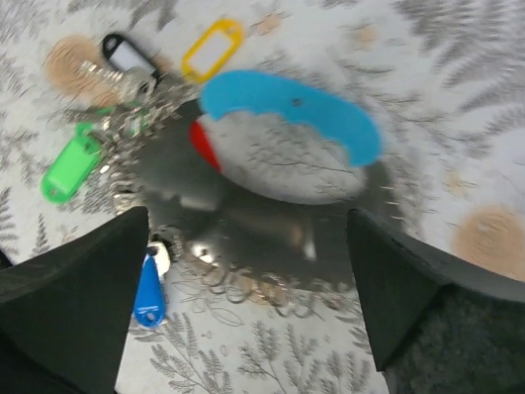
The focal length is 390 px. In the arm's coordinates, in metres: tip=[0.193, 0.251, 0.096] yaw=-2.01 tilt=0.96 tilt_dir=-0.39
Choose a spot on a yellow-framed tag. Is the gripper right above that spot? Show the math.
Yellow-framed tag: pixel (221, 39)
Going straight down, the gripper lands at: (258, 211)
Error right in the picture ≈ -0.024 m
Error up in the picture ≈ 0.112 m
Picture right, in the arm's axes = (cos(yaw), sin(yaw)) = (cos(-2.01), sin(-2.01)) = (-0.425, -0.905)
Picture up, in the arm's axes = (-sin(yaw), cos(yaw)) = (0.905, -0.425)
Move = error right × picture right + error up × picture up = -0.024 × (-0.425, -0.905) + 0.112 × (0.905, -0.425) = (0.112, -0.026) m
Target = tip + move = (0.193, 0.251) + (0.112, -0.026) = (0.305, 0.225) m
Distance to move = √(0.112² + (-0.026)²) = 0.115 m
Lined up (within 0.02 m)? 0.115 ≥ 0.02, so no
